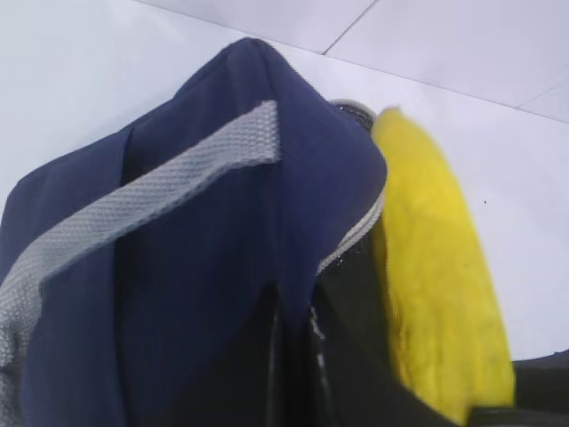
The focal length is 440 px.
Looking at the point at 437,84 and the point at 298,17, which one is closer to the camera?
the point at 298,17

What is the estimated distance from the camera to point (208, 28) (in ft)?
1.462

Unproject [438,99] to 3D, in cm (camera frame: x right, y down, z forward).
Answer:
(22.0, -14.2, 62.6)

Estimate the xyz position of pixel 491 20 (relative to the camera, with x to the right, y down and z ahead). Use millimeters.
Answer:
(237, -206, 506)

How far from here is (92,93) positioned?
35.6 cm

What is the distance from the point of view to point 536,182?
0.688 meters

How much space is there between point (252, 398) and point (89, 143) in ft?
1.024

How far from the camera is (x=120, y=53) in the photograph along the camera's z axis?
383 mm

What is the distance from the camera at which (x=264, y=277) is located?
11.3 centimetres

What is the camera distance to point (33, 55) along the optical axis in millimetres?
342

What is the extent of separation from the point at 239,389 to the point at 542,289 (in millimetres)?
645

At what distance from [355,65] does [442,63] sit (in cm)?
12.2

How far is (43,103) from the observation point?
1.090 feet

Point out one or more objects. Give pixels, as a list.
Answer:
- banana [440, 285]

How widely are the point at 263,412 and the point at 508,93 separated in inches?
29.04

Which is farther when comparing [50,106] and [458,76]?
[458,76]

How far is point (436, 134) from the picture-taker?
591 mm

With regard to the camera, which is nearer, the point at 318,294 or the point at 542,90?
the point at 318,294
